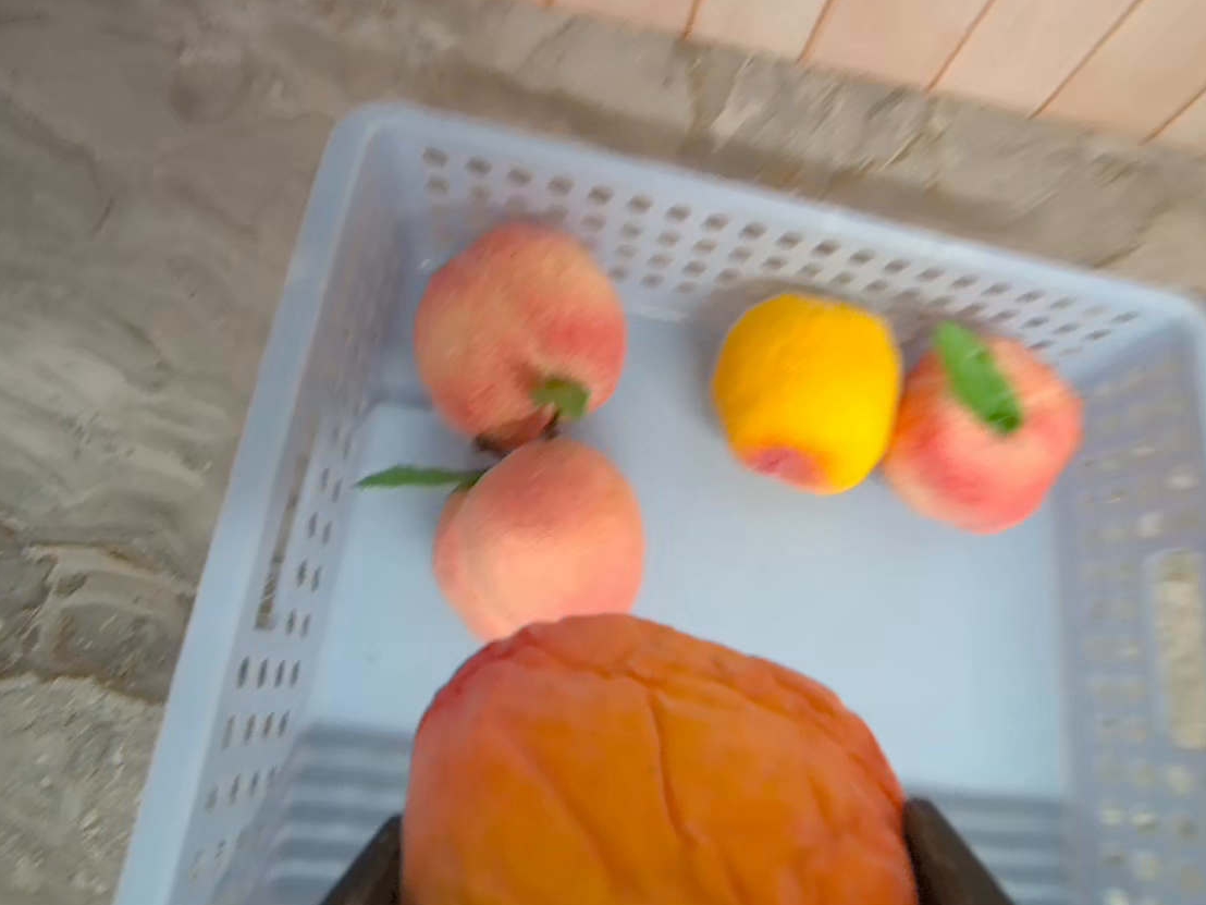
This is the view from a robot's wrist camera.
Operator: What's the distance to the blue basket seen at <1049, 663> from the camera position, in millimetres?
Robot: Roughly 322 mm from the viewpoint.
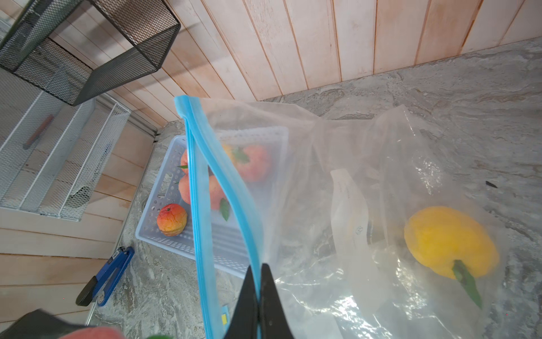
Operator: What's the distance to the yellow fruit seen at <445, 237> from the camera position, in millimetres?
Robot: Roughly 248 mm from the viewpoint.
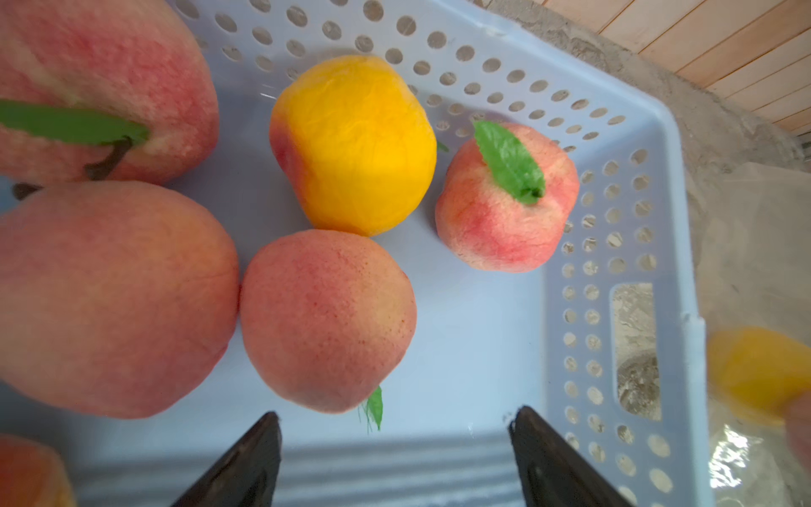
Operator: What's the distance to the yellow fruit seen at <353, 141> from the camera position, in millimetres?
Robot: Roughly 100 mm from the viewpoint.
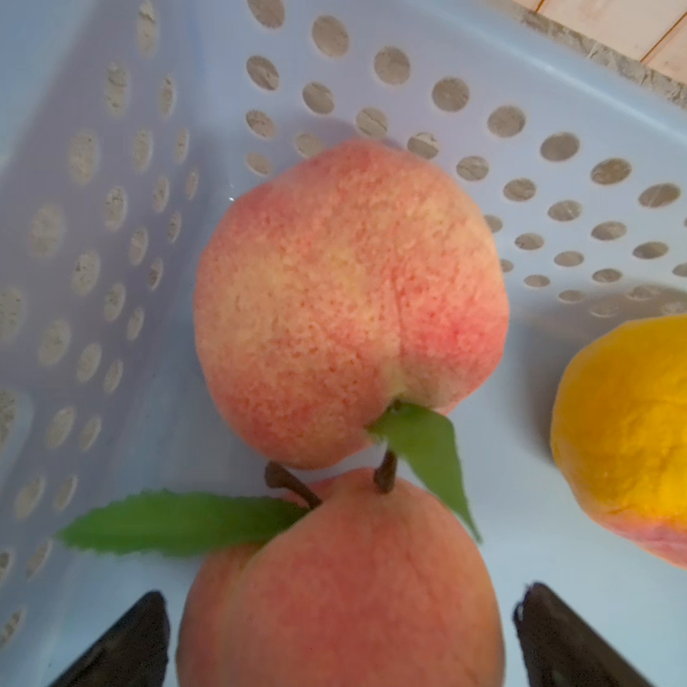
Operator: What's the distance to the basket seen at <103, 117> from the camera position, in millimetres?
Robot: Roughly 77 mm from the viewpoint.
